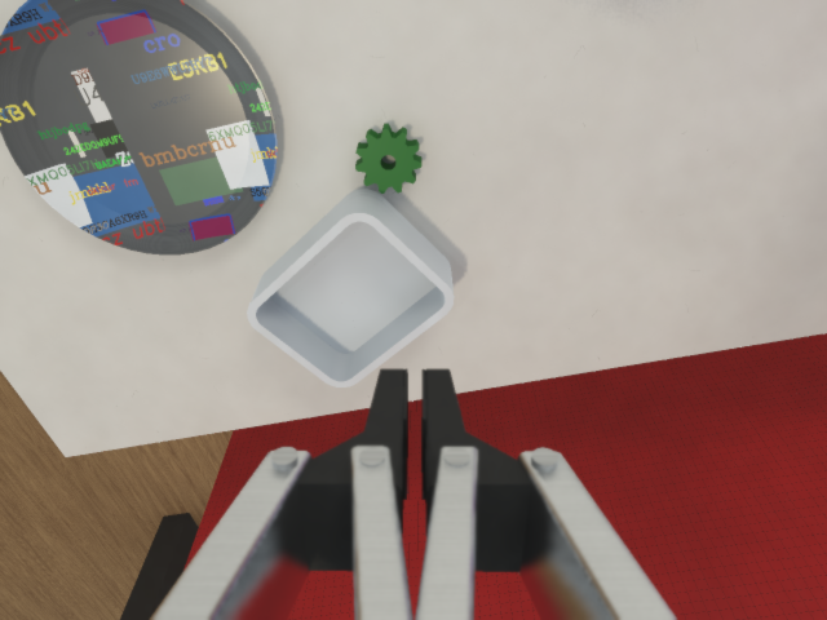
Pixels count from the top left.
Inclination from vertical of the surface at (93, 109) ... 90 degrees
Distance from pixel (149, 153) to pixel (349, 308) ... 191 mm
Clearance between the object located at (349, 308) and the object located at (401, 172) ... 5 mm
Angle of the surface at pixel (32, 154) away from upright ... 65 degrees
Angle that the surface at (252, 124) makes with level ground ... 22 degrees
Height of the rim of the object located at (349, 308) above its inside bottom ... 38 mm
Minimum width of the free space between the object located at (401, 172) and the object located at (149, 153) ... 55 mm
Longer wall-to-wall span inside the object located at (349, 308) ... 123 mm
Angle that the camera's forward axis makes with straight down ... 33 degrees
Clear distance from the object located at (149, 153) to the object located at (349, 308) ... 38 mm
